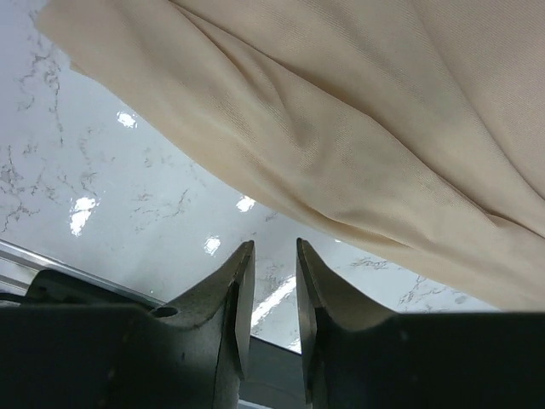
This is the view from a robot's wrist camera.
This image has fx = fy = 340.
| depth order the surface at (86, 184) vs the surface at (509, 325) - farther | surface at (86, 184) |
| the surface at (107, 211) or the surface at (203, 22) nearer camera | surface at (203, 22) |
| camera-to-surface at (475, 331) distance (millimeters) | 33 |
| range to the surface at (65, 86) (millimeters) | 204 |
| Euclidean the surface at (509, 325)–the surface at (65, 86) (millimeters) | 246 |
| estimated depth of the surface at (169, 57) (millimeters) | 198 |
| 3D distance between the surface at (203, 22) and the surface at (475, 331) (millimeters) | 203 |
